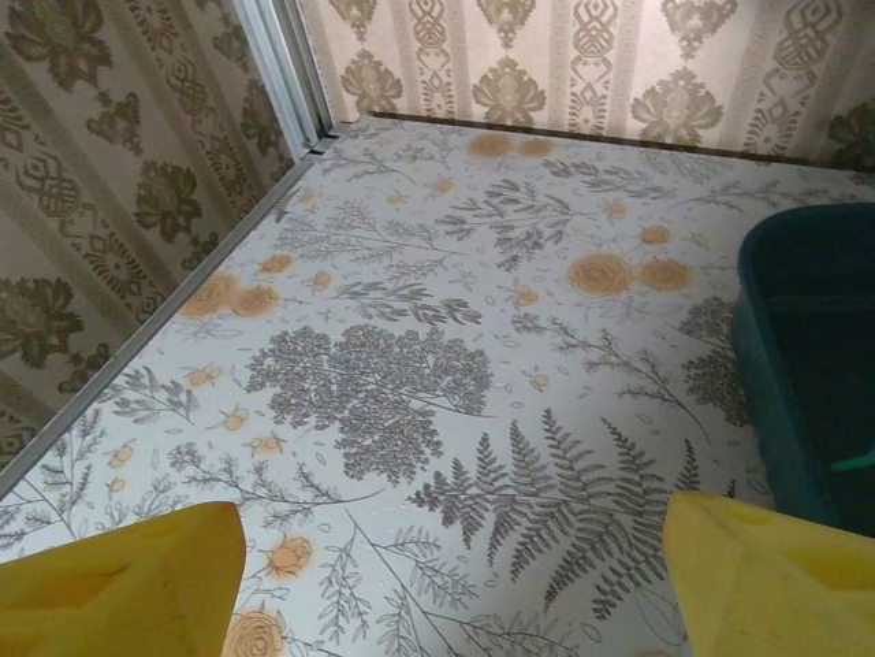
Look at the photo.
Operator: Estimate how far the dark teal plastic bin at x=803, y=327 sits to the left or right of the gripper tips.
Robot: right: 8 in
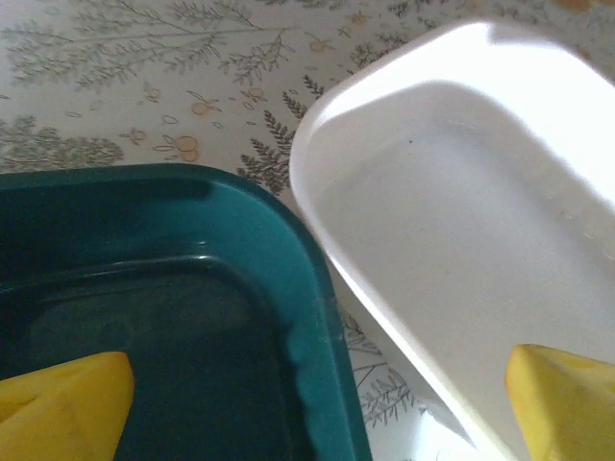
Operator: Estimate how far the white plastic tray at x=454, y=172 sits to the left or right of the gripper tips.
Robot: right: 3 in
